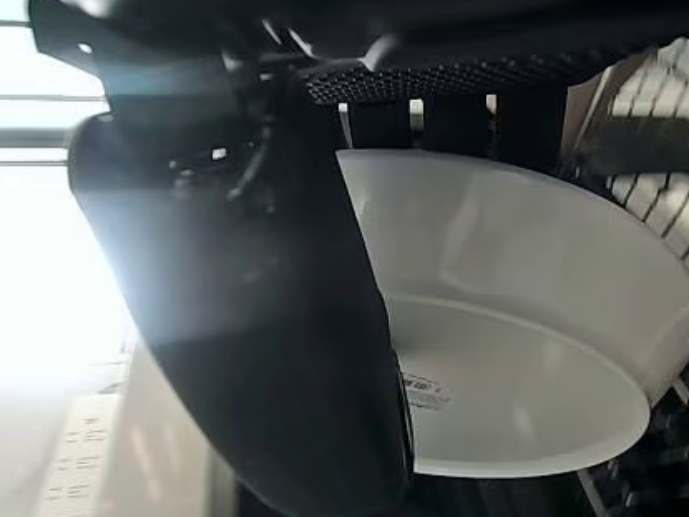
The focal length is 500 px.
depth reading for the spot at (283, 250): 6.4 centimeters
camera-to-spot at (163, 331) distance: 6.7 centimeters
the spot at (580, 223) z-depth: 10.6 centimeters
